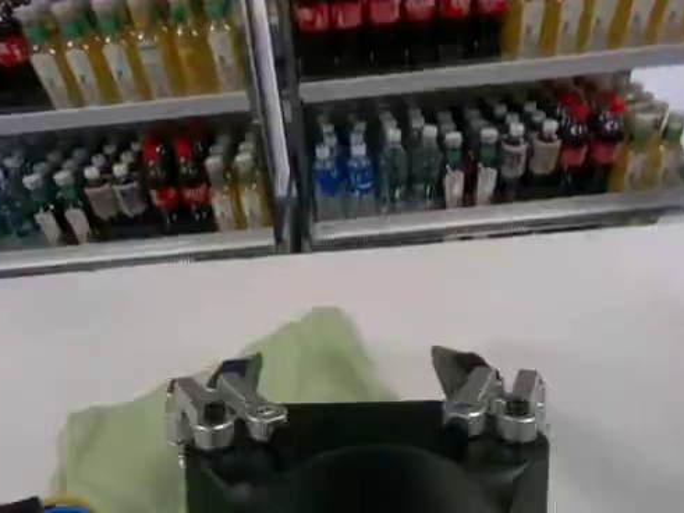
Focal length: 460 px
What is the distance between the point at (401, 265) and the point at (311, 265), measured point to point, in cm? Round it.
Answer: 7 cm
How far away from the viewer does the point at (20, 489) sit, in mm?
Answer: 220 mm
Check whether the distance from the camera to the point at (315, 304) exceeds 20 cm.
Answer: yes
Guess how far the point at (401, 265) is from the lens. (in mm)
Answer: 340 mm
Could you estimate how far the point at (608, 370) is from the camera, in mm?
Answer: 252 mm
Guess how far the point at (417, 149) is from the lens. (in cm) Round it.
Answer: 107 cm
